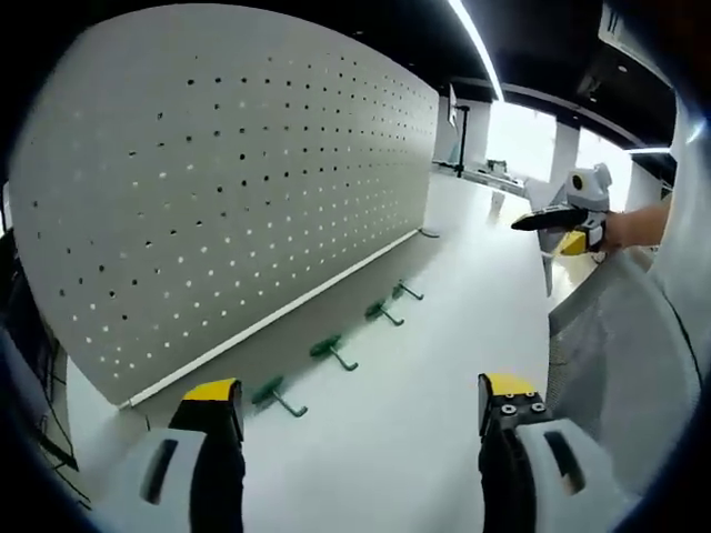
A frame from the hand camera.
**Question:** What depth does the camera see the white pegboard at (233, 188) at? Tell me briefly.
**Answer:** The camera is 18.8 centimeters from the white pegboard at (233, 188).

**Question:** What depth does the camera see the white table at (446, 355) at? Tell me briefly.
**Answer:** The camera is 25.7 centimeters from the white table at (446, 355).

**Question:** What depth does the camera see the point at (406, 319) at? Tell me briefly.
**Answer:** The camera is 31.2 centimeters from the point at (406, 319).

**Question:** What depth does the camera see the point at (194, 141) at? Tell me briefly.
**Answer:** The camera is 13.7 centimeters from the point at (194, 141).

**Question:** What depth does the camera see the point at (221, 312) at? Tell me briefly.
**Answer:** The camera is 22.4 centimeters from the point at (221, 312).

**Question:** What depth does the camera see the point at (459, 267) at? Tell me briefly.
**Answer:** The camera is 44.7 centimeters from the point at (459, 267).

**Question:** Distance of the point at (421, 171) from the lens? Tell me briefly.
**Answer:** Maybe 49.4 centimeters.

